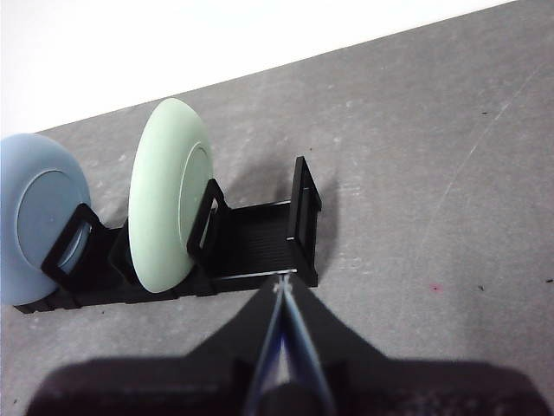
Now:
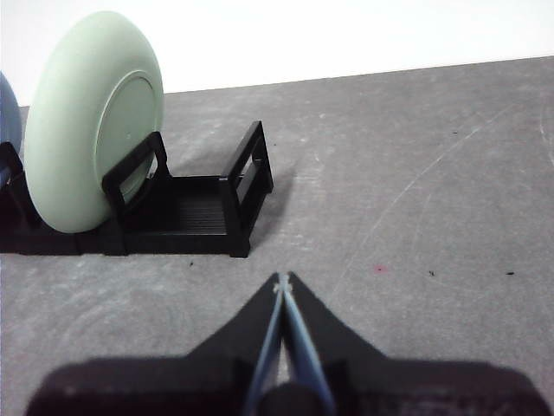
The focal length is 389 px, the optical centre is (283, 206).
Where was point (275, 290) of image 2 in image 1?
on the gripper
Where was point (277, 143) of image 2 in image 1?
[313, 147]
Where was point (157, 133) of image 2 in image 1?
[213, 179]
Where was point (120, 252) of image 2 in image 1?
[210, 292]
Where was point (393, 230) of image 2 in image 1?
[441, 244]
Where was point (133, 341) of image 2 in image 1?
hidden
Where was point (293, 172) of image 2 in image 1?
[336, 182]
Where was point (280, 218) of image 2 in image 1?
[336, 240]
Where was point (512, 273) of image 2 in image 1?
[551, 280]
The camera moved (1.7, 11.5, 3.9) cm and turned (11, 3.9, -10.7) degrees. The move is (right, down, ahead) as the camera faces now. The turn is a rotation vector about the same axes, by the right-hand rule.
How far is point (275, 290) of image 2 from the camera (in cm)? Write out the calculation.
Same point in image 1: it moves with the camera, so can't triangulate
Estimated depth ≈ 11.2 cm
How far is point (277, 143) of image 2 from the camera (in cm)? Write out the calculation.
Same point in image 1: (313, 147)
Lens distortion: small
Without the rotation = (313, 147) rotated by (-11, -3.9, 10.7) degrees = (290, 226)
Disparity in y = 226 - 143 = 83 px
Pixels from centre = 226 - 206 = 20 px
Depth = (focal length · move down - pixels from centre · move ahead) / disparity = (389 · 11.5 - 20 · 3.9) / 83 = (4473.5 - 78) / 83 = 4395.5 / 83 = 53.0 cm
